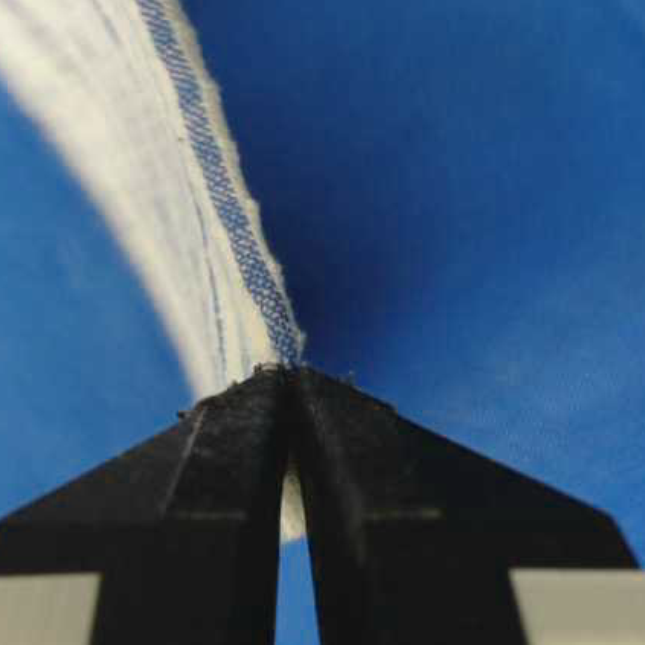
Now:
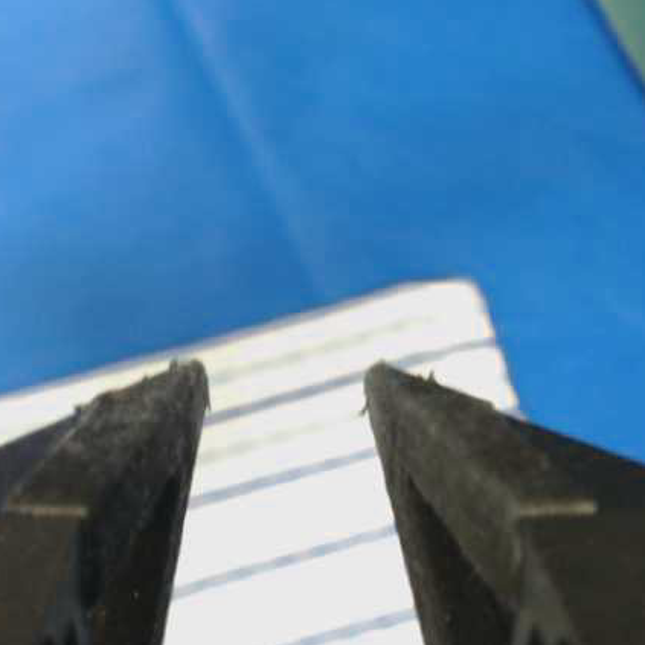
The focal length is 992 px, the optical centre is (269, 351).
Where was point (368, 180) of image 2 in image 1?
out of view
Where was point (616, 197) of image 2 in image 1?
out of view
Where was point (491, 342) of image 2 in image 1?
out of view
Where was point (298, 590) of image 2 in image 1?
out of view
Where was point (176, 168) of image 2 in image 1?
out of view
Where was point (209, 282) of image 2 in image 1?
out of view
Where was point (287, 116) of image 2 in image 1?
out of view
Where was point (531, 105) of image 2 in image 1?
out of view
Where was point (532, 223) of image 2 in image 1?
out of view
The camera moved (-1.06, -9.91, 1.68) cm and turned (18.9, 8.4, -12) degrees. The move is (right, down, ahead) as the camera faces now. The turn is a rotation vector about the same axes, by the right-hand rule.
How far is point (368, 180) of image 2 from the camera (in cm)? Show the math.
Same point in image 1: out of view, so can't triangulate
Depth ≈ 38.7 cm
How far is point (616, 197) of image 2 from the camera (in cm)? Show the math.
Same point in image 1: out of view, so can't triangulate
Depth ≈ 39.0 cm
